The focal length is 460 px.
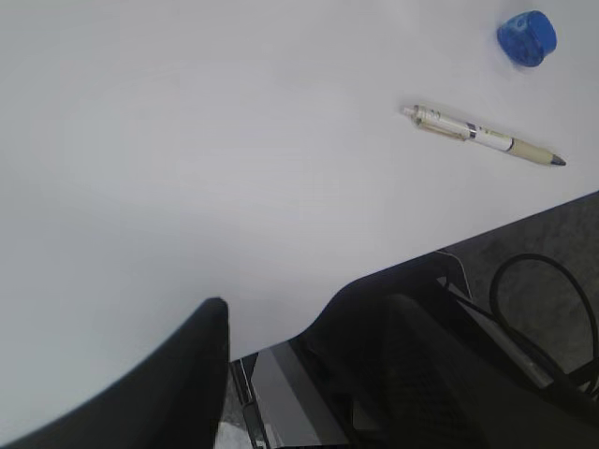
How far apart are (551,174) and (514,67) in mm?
93

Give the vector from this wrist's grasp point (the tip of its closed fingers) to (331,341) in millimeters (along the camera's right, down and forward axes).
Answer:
(43, 160, 544)

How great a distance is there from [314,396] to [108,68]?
1.694 feet

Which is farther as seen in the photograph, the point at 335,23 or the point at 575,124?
the point at 575,124

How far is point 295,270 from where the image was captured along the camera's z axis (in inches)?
13.37

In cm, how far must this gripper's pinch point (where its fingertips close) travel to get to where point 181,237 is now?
21.9

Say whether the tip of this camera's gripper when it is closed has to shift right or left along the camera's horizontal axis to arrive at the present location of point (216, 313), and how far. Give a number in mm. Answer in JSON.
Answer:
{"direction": "left", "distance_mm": 22}

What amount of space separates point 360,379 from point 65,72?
0.512 metres

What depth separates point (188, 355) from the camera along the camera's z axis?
88 millimetres

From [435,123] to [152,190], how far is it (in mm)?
216

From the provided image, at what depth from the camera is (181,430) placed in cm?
7.9

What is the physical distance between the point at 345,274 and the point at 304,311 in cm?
4.1

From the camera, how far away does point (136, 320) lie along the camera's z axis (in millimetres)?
316

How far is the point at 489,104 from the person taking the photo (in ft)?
1.222

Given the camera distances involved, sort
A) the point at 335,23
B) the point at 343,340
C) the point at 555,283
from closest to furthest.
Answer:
1. the point at 335,23
2. the point at 343,340
3. the point at 555,283

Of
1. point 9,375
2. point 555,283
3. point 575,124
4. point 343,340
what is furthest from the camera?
point 555,283

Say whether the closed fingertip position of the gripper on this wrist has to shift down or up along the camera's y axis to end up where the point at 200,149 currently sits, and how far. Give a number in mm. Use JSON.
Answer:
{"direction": "up", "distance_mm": 74}

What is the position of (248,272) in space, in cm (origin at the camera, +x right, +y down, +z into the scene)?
(-3.7, 4.6, 33.2)

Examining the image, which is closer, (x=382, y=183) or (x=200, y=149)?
(x=200, y=149)

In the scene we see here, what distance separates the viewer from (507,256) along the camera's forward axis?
3.907ft

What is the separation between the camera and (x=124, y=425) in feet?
0.217

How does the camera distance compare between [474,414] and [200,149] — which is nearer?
[474,414]

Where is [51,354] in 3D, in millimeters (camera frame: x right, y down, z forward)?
(-163, 95, 305)

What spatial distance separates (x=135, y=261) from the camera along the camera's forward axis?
315mm

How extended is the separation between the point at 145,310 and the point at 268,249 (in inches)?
3.68

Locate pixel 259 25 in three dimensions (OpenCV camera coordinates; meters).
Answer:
(-0.029, -0.132, 0.332)

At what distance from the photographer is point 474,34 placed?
14.52 inches
